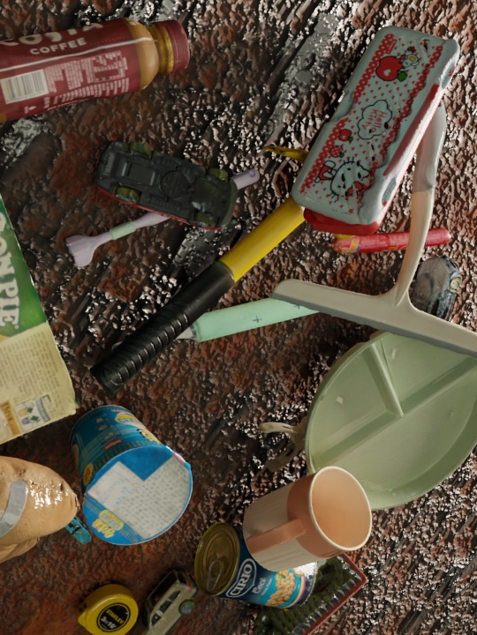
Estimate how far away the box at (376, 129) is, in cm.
70.7
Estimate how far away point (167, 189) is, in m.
0.663
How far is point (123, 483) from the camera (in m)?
0.685
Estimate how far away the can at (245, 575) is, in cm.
86.7
